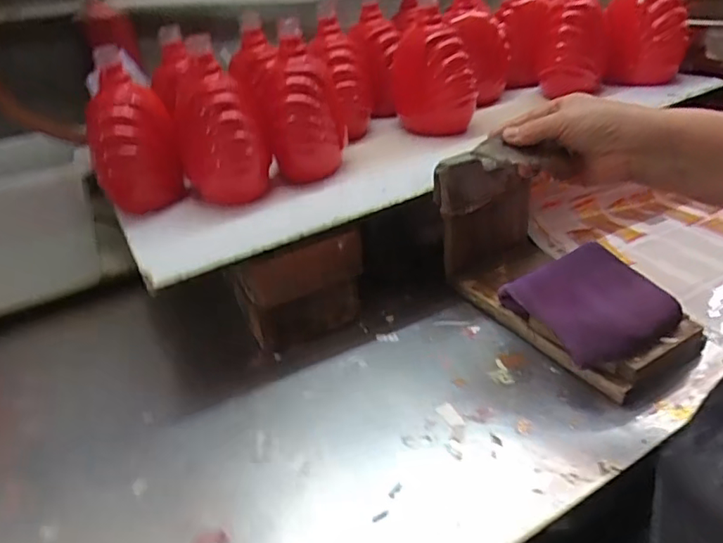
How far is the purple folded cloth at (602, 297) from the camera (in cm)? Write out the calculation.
Endpoints: (499, 289), (681, 319)
True size ≈ 17.8 cm
Apparent size = √((681 − 499)² + (319 − 289)²) = 184 px
Focal length ≈ 560 px
Distance = focal length × true size / apparent size = 560 × 17.8 / 184 = 54.2 cm
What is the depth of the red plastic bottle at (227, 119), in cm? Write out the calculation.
Endpoints: (186, 42), (260, 198)
True size ≈ 19.2 cm
Apparent size = √((260 − 186)² + (198 − 42)²) = 173 px
Distance = focal length × true size / apparent size = 560 × 19.2 / 173 = 62.2 cm
